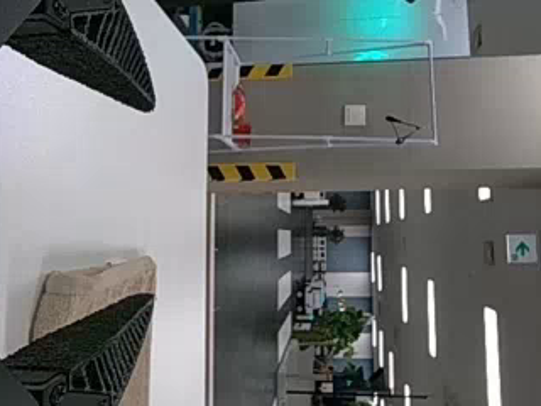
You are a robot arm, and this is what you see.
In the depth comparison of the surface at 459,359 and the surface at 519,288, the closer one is the surface at 519,288.
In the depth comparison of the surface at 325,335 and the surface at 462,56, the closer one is the surface at 462,56.
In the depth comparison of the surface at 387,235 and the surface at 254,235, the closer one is the surface at 254,235.
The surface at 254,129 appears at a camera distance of 2.2 m.
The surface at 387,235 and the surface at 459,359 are 3.8 m apart.
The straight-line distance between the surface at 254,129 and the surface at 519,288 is 2.8 m.
